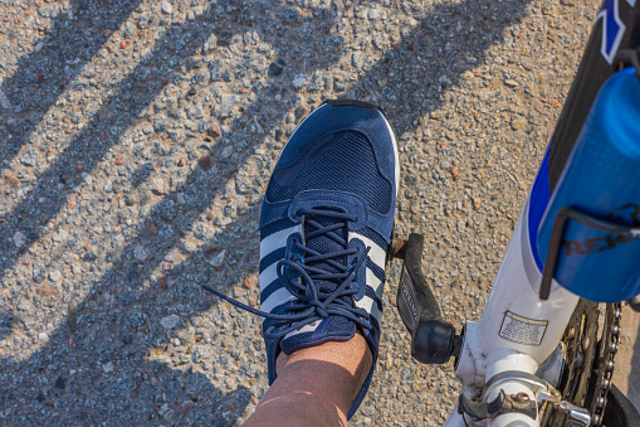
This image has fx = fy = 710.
- camera to the blue water bottle at x=601, y=198 distance pls
Answer in centimeters.
- Around 44.7 centimetres.
